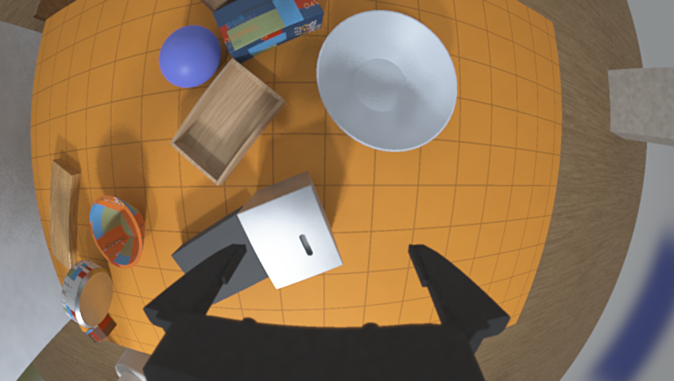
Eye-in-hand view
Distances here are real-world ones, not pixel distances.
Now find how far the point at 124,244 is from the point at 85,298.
9 cm
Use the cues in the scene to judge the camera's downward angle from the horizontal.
76 degrees
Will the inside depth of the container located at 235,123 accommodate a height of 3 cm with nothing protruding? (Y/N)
N
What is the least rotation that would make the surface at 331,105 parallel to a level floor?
50 degrees
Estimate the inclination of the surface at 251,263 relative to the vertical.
90 degrees
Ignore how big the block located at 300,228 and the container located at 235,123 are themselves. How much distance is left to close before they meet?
3 cm
